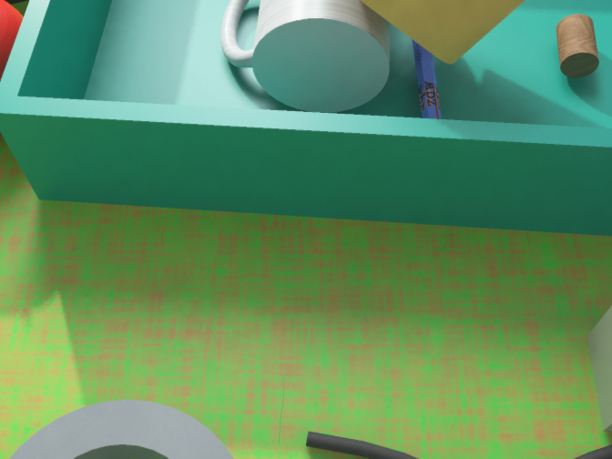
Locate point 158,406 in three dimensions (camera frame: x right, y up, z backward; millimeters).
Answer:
(-64, -77, -336)

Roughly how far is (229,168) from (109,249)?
81 mm

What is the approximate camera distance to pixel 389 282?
393 millimetres

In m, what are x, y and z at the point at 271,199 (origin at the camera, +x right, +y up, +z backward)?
(-0.018, 0.015, -0.401)

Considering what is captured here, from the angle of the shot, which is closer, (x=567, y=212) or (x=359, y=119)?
(x=359, y=119)

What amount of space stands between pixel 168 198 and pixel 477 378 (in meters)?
0.180

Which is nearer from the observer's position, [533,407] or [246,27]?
[533,407]

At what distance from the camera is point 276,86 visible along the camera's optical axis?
0.425 metres

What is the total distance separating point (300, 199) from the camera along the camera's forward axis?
15.69 inches

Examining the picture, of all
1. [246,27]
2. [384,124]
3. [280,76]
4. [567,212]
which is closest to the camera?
[384,124]

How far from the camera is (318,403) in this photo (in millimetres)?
361

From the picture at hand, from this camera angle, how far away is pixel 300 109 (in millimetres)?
445

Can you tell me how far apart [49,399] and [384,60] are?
0.773ft

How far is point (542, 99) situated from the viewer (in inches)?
17.62

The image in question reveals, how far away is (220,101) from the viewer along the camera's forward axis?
449 millimetres

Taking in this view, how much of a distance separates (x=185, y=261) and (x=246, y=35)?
15.8 centimetres

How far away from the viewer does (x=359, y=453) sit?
0.344 m
